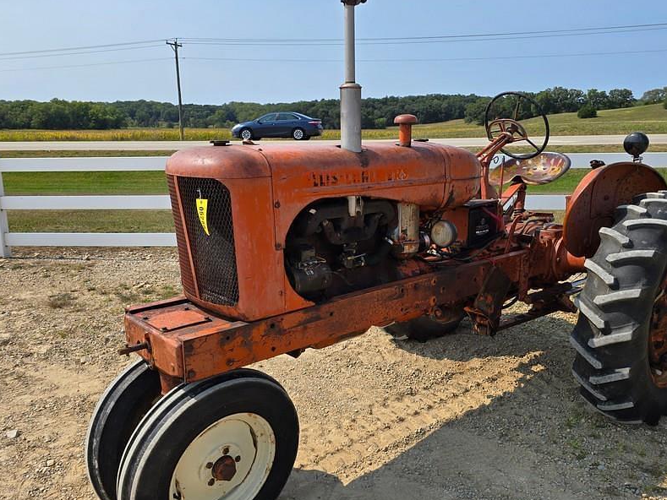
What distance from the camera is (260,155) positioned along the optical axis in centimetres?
275

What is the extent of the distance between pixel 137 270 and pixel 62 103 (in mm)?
46093

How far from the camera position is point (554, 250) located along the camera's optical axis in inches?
164

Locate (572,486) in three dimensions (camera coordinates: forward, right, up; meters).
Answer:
(3.04, 1.21, -1.20)

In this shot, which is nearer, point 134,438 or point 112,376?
point 134,438

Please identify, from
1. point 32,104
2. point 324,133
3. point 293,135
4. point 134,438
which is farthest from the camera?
point 32,104

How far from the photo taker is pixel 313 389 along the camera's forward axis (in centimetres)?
420

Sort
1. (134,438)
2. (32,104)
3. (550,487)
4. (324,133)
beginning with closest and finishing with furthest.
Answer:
(134,438) < (550,487) < (324,133) < (32,104)

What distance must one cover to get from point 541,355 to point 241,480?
2702 millimetres

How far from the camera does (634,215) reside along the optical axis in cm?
355

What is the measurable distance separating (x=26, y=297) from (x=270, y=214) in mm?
4575

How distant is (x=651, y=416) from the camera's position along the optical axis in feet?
11.4

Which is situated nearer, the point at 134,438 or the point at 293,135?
the point at 134,438

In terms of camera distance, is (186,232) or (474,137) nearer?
(186,232)

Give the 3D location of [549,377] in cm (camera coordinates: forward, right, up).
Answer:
(424, 152, -90)

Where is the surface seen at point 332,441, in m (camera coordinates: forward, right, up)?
(3.56, 0.00, -1.11)

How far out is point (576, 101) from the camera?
149ft

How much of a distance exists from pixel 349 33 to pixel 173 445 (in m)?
1.95

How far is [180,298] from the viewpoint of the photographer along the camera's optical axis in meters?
3.27

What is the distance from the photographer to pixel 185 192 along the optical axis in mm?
2889

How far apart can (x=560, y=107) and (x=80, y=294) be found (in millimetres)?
42471

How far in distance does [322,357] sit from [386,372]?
21.6 inches

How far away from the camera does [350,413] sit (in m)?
3.87
